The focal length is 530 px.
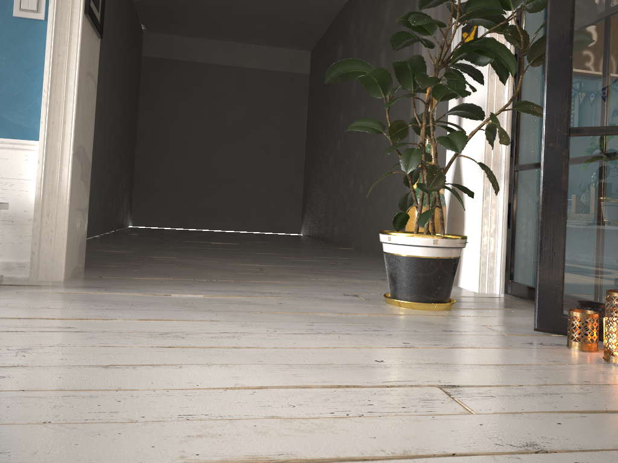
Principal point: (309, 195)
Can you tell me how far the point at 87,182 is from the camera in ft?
8.67

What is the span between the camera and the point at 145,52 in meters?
8.21

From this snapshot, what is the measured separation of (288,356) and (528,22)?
218 centimetres

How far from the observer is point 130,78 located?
281 inches

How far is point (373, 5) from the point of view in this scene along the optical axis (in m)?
5.52

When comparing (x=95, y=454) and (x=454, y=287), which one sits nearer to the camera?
(x=95, y=454)

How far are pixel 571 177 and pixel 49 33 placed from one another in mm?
2125

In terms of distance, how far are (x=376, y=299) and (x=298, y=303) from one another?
1.30ft

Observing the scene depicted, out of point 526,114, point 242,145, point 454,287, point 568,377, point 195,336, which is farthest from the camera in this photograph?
point 242,145

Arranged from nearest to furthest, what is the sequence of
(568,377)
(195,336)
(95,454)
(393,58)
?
(95,454) → (568,377) → (195,336) → (393,58)

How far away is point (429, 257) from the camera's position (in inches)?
81.0

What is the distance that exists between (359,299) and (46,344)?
51.4 inches

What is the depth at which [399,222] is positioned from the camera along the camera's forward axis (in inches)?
92.0

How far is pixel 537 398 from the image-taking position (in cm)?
109

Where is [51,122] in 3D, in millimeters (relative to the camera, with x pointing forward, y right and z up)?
(2290, -1104, 311)

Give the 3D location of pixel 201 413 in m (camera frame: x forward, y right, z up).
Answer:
(0.91, -0.18, -0.37)

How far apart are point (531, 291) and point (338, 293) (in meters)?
0.91

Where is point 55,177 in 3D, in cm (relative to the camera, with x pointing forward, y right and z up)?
(229, -109, 8)

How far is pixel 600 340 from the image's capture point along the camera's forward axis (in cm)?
163

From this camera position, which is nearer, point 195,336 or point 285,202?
point 195,336

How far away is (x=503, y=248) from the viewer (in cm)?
269

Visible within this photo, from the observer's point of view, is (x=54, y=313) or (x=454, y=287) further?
(x=454, y=287)

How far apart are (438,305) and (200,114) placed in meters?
6.87
